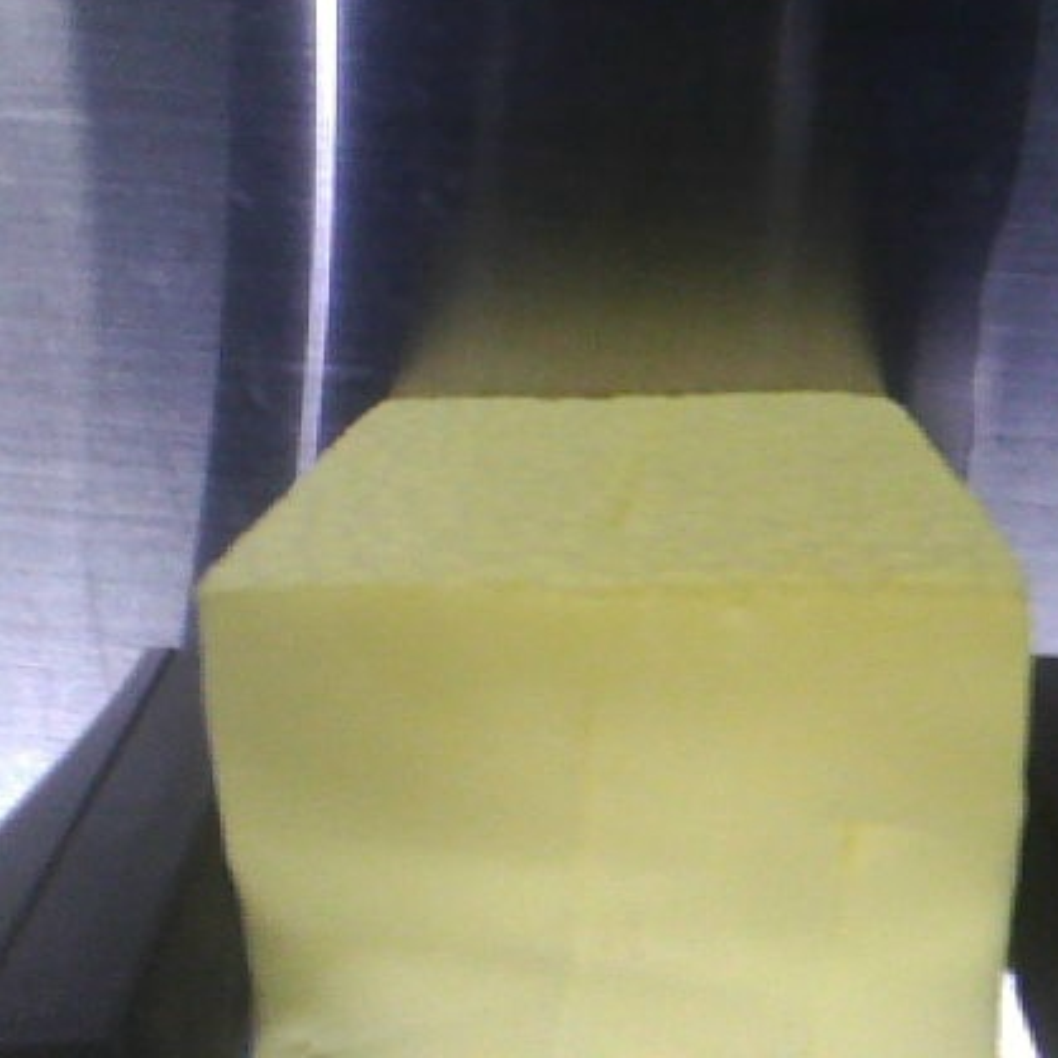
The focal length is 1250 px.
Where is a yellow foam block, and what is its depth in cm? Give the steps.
Position in the image: (618, 704)
Edges: (213, 725), (1023, 725)
Size in the image = 1023 - 213 = 810 px
Real size ≈ 5.1 cm
Depth = focal length * real size / size in the image = 1250 * 5.1 / 810 = 7.9 cm
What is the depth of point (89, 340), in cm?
14.2
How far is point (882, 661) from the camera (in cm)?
7.6
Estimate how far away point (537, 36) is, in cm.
13.0
